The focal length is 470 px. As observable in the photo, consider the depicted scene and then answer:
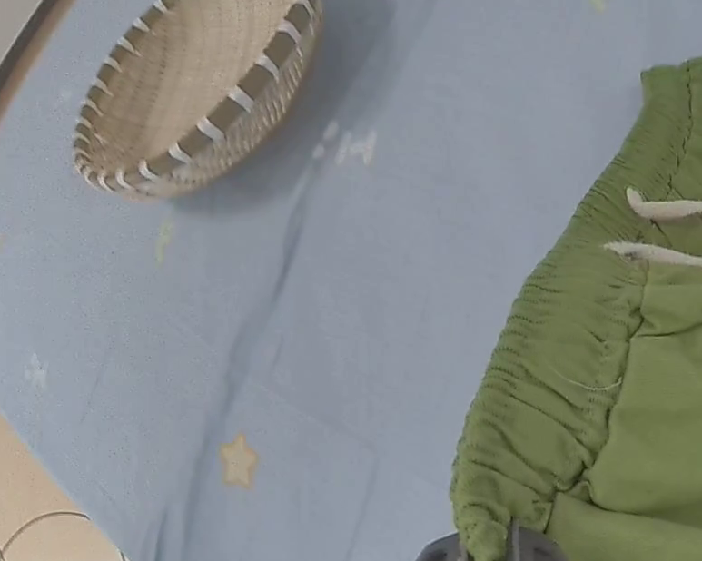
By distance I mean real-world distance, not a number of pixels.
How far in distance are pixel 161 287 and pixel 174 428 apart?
123mm

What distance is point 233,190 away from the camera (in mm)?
400

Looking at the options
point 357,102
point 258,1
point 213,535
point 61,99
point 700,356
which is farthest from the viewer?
point 61,99

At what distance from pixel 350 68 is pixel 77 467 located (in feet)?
1.410

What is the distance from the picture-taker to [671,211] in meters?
0.194

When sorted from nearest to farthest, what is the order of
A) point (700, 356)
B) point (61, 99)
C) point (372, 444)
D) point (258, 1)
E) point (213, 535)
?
point (700, 356)
point (372, 444)
point (213, 535)
point (258, 1)
point (61, 99)

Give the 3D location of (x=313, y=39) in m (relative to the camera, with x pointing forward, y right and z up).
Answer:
(0.340, -0.034, 0.179)

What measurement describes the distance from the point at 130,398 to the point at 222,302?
126mm

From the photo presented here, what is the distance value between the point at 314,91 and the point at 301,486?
0.998 feet

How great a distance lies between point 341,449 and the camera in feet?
0.937

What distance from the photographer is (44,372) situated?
481 millimetres

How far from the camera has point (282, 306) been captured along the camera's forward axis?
33.9 centimetres

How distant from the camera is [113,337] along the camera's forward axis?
16.96 inches

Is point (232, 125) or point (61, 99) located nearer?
point (232, 125)

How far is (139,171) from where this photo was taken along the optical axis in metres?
0.334

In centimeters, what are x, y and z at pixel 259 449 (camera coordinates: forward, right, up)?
(31.6, -6.5, -11.3)

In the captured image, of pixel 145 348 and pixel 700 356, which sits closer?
pixel 700 356

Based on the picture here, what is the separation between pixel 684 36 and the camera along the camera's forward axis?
0.815 feet

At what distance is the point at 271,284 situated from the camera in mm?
349

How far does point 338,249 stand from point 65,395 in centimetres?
33.2

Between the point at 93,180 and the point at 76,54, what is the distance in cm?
55.4

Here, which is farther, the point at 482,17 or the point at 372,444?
the point at 482,17

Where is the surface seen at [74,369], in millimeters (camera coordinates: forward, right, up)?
(453, -280, -84)
